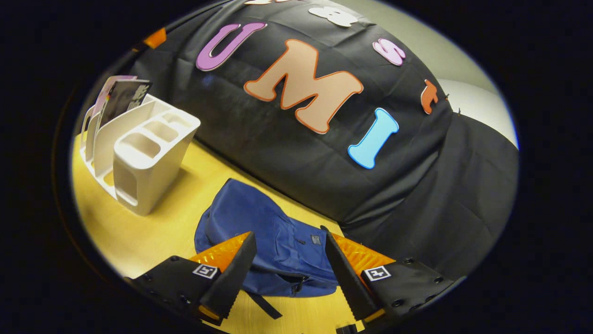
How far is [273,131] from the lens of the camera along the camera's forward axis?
0.525 meters

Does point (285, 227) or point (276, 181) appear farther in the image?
point (276, 181)

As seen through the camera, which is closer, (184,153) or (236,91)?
(184,153)

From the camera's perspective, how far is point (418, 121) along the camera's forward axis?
568 millimetres

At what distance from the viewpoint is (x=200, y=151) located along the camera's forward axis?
1.708 feet

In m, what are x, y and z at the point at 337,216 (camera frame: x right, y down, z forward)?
(0.213, 0.288, 0.720)

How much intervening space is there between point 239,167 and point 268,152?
15.6cm

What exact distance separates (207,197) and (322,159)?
1.438 ft

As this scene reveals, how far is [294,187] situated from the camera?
0.624m

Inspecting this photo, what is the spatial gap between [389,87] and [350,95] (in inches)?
9.14

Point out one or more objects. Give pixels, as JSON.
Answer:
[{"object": "yellow table", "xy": [151, 237]}, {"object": "dark strap", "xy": [267, 305]}, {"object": "blue schoolbag", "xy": [258, 242]}]

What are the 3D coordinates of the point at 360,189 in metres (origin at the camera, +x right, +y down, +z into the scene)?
(0.302, 0.119, 0.656)

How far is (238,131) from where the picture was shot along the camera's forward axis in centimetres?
51.1

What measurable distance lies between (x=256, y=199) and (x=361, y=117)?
20.29 inches

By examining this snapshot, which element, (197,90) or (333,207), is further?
(333,207)

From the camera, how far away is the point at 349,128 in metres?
0.550

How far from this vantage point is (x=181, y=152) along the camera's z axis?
10.71 inches

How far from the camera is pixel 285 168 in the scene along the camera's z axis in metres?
0.587
